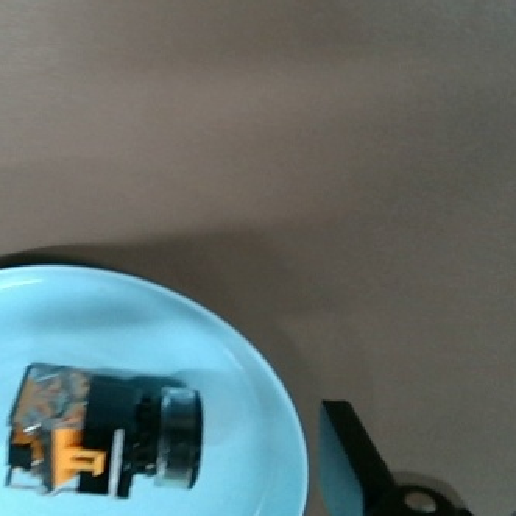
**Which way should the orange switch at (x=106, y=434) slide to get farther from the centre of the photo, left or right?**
left

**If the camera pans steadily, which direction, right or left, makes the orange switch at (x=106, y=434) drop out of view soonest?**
right

